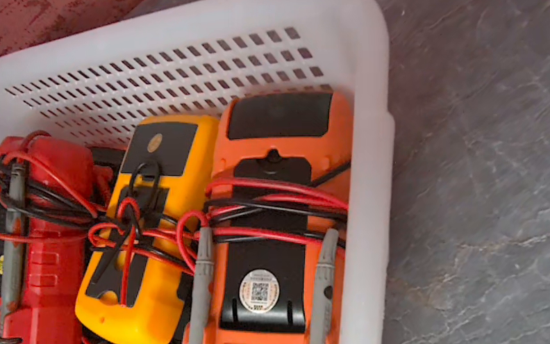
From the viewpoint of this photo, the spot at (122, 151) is 0.37 m away.
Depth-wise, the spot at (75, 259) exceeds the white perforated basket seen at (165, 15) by 0.05 m.
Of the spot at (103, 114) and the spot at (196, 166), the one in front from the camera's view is the spot at (196, 166).
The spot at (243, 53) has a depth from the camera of 0.26 m.
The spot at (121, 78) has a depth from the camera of 0.32 m.
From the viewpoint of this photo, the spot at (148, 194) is 0.29 m away.
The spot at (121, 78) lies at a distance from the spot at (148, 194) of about 0.07 m.
